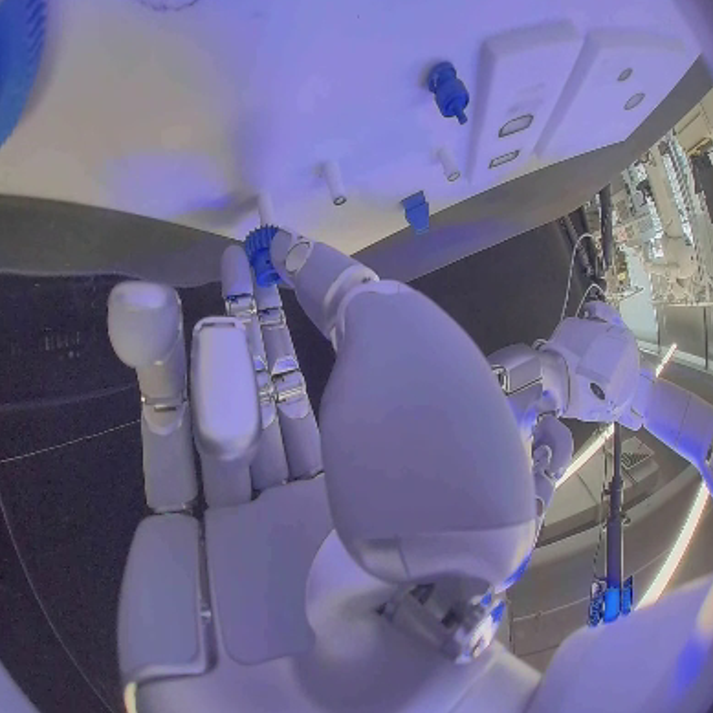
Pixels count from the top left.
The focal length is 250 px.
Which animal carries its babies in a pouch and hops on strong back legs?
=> A kangaroo
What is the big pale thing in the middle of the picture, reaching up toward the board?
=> It is a robot hand with jointed fingers and a thumb.
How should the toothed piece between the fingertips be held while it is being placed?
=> Gently but firmly, lined up with the peg
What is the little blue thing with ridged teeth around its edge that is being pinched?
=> A small toothed gear
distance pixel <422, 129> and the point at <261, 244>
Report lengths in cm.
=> Approximately 10.0cm
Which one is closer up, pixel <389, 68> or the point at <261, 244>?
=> Pixel <389, 68>
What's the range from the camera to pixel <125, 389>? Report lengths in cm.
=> Approximately 43.6cm
